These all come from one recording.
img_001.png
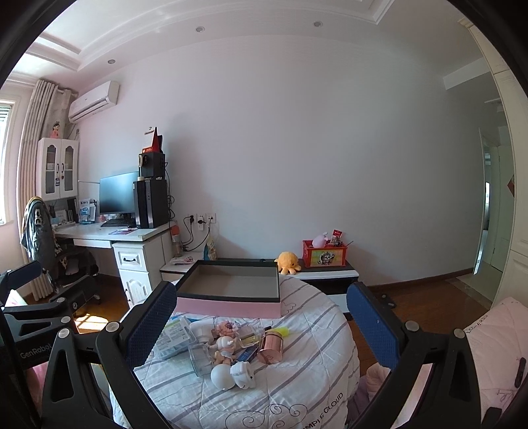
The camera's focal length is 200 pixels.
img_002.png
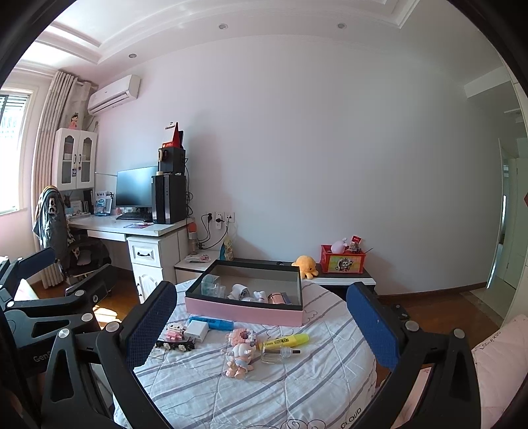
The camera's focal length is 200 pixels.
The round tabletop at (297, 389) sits 0.25 m from the camera.
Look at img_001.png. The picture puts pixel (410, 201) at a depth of 1.61 m.
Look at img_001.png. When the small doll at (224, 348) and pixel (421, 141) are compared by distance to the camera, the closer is the small doll at (224, 348).
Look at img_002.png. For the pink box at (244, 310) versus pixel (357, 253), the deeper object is pixel (357, 253).
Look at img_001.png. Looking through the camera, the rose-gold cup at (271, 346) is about 0.32 m away.
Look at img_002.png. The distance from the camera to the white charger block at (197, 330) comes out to 0.37 m.
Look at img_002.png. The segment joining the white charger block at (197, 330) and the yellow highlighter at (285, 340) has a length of 0.18 m.
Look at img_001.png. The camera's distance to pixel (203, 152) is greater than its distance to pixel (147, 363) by 1.33 m.
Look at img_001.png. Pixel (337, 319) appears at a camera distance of 0.43 m.
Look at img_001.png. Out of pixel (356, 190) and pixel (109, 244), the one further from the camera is pixel (356, 190).
